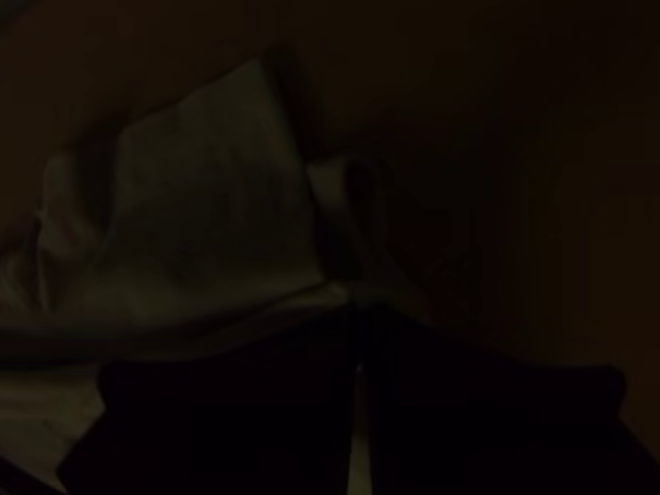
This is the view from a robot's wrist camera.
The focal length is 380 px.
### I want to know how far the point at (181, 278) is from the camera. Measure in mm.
132 millimetres

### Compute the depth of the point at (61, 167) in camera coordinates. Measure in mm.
137 millimetres

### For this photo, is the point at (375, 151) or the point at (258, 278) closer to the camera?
The point at (258, 278)

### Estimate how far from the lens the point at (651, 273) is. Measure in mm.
154 millimetres

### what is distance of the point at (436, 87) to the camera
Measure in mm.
155 millimetres

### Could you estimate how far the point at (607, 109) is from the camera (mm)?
147 millimetres

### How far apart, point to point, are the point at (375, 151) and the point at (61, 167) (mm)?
147 millimetres

